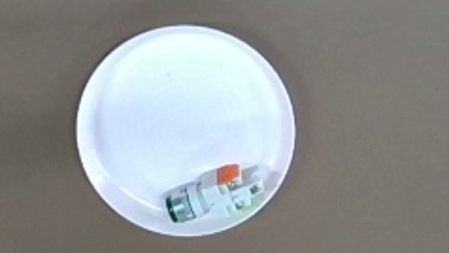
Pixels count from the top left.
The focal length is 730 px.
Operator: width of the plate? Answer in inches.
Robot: 7.2 inches
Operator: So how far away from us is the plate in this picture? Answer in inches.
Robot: 24.7 inches
